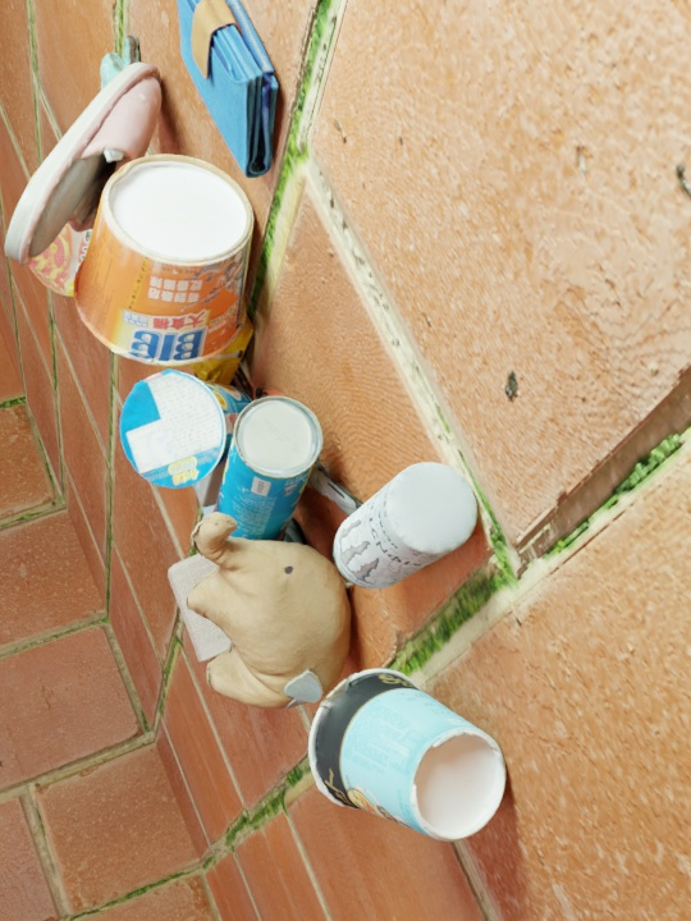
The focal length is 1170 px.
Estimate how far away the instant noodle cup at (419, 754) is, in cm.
84.5
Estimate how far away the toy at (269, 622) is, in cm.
101.3
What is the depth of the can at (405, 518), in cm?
77.7
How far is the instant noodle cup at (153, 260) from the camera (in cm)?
96.2
